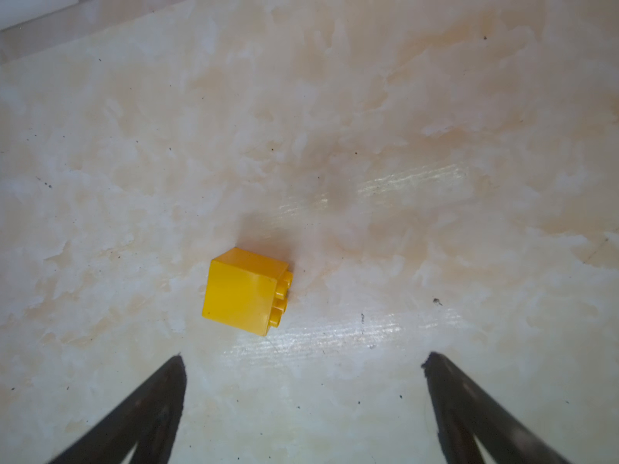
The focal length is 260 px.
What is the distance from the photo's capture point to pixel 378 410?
17.6cm

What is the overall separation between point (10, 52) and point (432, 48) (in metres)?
0.277

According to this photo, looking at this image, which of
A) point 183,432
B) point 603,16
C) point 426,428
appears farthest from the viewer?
point 183,432

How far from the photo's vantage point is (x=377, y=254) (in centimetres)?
16.1

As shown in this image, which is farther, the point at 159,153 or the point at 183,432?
the point at 183,432

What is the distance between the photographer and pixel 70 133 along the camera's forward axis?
175mm

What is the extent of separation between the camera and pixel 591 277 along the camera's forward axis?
0.489ft

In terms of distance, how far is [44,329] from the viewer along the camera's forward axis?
0.658 feet

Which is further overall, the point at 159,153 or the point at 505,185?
the point at 159,153

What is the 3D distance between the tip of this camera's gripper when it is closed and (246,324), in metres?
0.057

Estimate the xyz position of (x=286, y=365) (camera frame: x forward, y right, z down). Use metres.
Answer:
(0.180, -0.016, 0.085)

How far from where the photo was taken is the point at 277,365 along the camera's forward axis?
181mm

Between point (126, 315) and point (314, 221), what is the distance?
15.3 centimetres

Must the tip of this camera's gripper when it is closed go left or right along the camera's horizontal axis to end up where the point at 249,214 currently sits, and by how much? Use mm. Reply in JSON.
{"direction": "left", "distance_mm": 36}

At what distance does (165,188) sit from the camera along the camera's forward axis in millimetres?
172

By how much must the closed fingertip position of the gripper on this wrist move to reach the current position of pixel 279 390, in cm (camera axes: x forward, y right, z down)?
(8.7, -1.8, 5.5)

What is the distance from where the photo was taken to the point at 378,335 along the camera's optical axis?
169mm

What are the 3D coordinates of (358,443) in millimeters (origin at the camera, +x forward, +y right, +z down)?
(181, 33, 134)

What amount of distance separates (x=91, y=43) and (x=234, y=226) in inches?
5.77

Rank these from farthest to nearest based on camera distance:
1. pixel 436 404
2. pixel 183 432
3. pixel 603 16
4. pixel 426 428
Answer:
pixel 183 432
pixel 426 428
pixel 603 16
pixel 436 404

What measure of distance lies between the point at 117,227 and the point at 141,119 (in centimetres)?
7.2

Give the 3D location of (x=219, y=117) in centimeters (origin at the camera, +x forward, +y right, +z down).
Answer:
(16.1, -5.7, -6.8)

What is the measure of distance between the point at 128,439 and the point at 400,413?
0.533 feet

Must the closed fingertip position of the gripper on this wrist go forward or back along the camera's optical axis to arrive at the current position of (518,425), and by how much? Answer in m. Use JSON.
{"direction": "back", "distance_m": 0.030}

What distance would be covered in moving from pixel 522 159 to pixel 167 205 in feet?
0.712

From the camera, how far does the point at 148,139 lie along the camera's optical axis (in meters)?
0.168

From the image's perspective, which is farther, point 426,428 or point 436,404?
point 426,428
